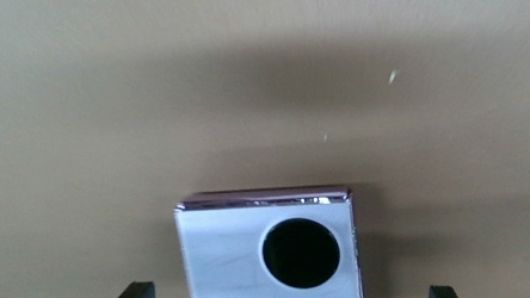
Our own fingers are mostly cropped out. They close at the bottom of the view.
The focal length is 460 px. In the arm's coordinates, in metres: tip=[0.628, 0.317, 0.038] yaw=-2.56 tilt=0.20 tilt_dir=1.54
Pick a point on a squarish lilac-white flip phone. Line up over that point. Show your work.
Squarish lilac-white flip phone: pixel (271, 291)
Where the gripper would land: (304, 255)
Error right in the picture ≈ -0.015 m
Error up in the picture ≈ -0.017 m
Picture right, in the arm's axes = (cos(yaw), sin(yaw)) = (cos(-2.56), sin(-2.56)) = (-0.836, -0.549)
Picture up, in the arm's axes = (-sin(yaw), cos(yaw)) = (0.549, -0.836)
Move = error right × picture right + error up × picture up = -0.015 × (-0.836, -0.549) + (-0.017) × (0.549, -0.836) = (0.003, 0.022) m
Target = tip + move = (0.628, 0.317) + (0.003, 0.022) = (0.631, 0.339) m
Length of the move = √(0.003² + 0.022²) = 0.022 m
Already lined up (within 0.02 m)? 0.022 ≥ 0.02, so no
